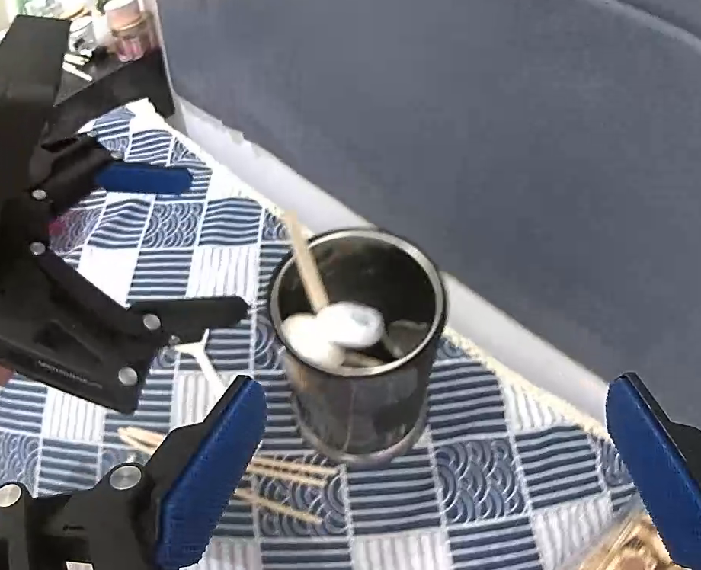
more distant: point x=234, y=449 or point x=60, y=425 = point x=60, y=425
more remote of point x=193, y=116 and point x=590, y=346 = point x=193, y=116
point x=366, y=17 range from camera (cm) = 32.2
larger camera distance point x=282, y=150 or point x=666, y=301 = point x=282, y=150
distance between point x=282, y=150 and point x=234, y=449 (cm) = 49.3
